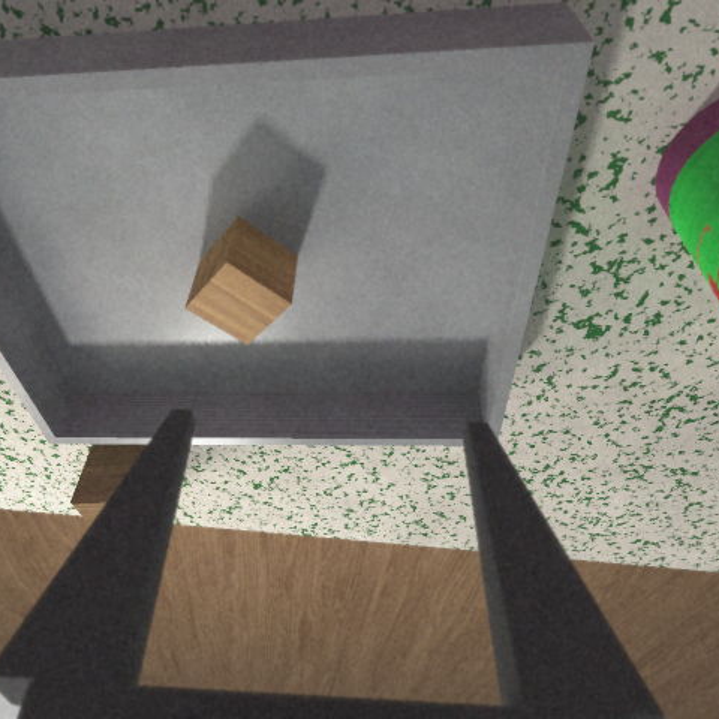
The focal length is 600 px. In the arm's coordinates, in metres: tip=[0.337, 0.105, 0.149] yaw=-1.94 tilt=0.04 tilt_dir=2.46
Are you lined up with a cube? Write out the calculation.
Cube: at (243, 282)
Spot straight below the gripper: (342, 154)
Offset right in the picture ≈ -0.035 m
Offset up in the picture ≈ -0.037 m
Picture right, in the arm's axes = (cos(yaw), sin(yaw)) = (cos(-1.94), sin(-1.94)) = (-0.361, -0.933)
Picture up, in the arm's axes = (-sin(yaw), cos(yaw)) = (0.933, -0.361)
Move = offset right × picture right + offset up × picture up = -0.035 × (-0.361, -0.933) + (-0.037) × (0.933, -0.361) = (-0.022, 0.046) m
Target = tip + move = (0.337, 0.105) + (-0.022, 0.046) = (0.315, 0.151) m
Distance to move = √((-0.022)² + 0.046²) = 0.051 m
Lined up (within 0.02 m)? 0.051 ≥ 0.02, so no
